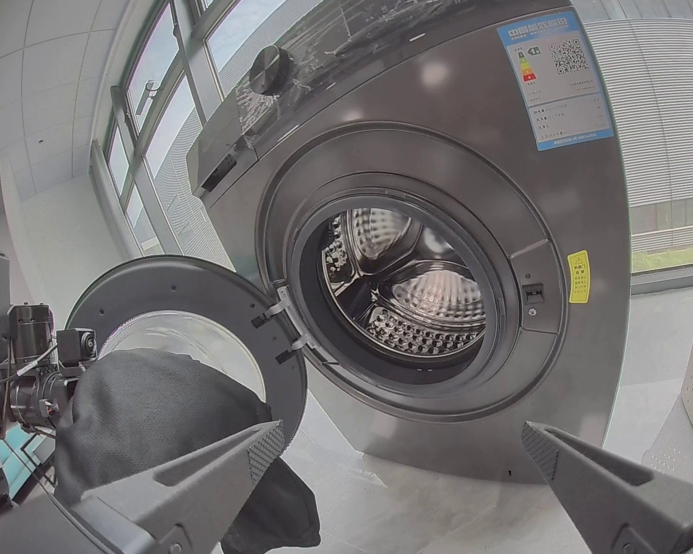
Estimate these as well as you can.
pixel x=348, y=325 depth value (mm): 486
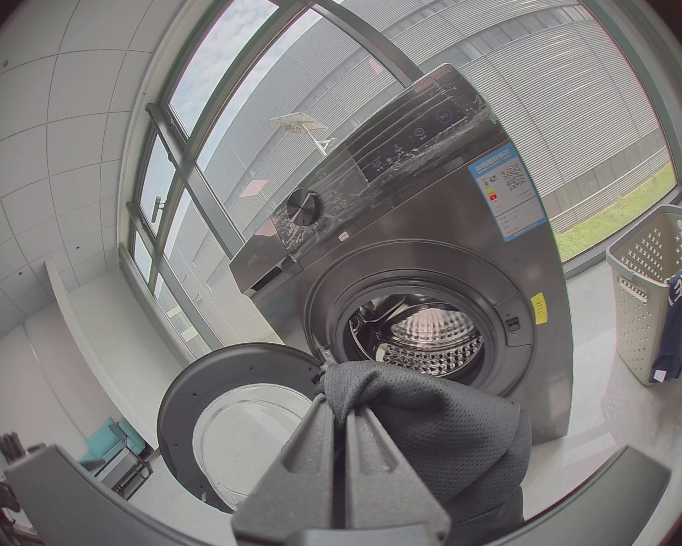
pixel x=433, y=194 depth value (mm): 246
